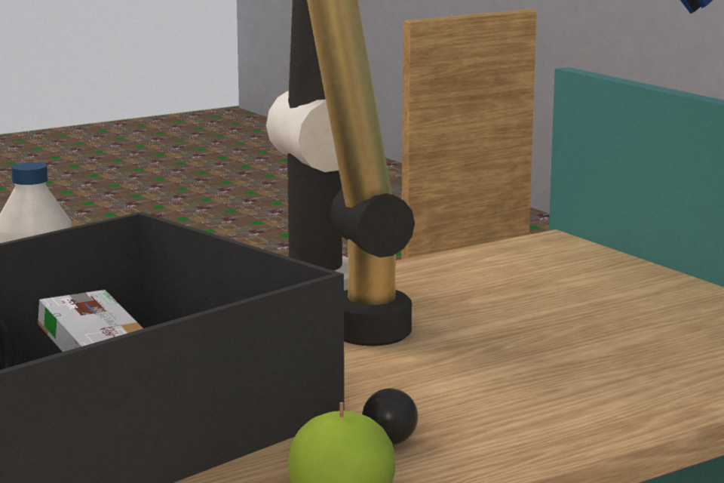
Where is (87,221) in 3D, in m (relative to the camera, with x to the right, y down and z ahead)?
(-0.850, -0.062, 4.684)

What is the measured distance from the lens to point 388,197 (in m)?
1.33

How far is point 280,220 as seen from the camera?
15.404 ft

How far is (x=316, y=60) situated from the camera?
4.607 feet

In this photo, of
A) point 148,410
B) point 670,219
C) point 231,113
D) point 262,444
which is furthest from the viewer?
point 231,113

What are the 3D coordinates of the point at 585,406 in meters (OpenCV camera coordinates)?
(0.181, 0.134, 1.229)

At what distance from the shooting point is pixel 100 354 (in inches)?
40.16

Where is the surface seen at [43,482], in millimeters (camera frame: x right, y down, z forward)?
(-212, 160, 1008)

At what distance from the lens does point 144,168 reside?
5.36 metres

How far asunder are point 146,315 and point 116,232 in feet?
0.28

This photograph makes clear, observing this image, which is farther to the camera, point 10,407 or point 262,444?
point 262,444

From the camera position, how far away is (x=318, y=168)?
1417 millimetres

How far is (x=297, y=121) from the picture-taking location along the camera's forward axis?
140.6 cm

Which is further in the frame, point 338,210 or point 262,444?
point 338,210

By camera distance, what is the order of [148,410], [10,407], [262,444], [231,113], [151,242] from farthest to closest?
[231,113], [151,242], [262,444], [148,410], [10,407]

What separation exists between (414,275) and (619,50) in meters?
2.97

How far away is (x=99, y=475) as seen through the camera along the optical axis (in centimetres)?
104.1

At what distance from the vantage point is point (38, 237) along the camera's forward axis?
127.1 centimetres

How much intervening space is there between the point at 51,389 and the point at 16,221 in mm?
324

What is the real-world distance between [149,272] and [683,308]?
1.693 ft

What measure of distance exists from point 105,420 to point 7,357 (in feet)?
0.59

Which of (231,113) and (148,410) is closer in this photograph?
(148,410)

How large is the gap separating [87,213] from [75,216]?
41mm
